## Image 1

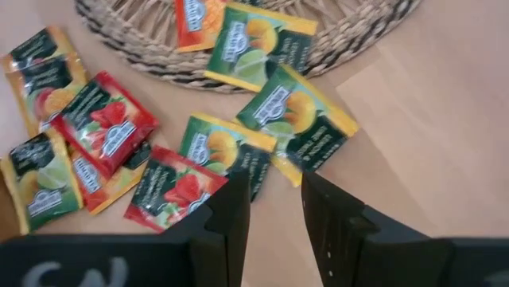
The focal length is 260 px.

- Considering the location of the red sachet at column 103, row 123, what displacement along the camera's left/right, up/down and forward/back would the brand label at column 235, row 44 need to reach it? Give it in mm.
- 112 mm to the left / 65 mm down / 2 mm forward.
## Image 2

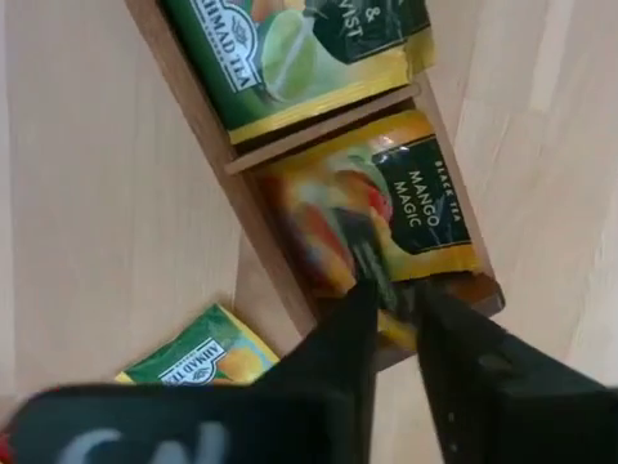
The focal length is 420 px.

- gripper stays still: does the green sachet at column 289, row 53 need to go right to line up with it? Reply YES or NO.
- YES.
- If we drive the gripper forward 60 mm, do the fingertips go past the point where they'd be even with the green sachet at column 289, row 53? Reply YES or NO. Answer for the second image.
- YES.
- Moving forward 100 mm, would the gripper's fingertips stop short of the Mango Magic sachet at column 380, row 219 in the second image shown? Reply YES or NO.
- NO.
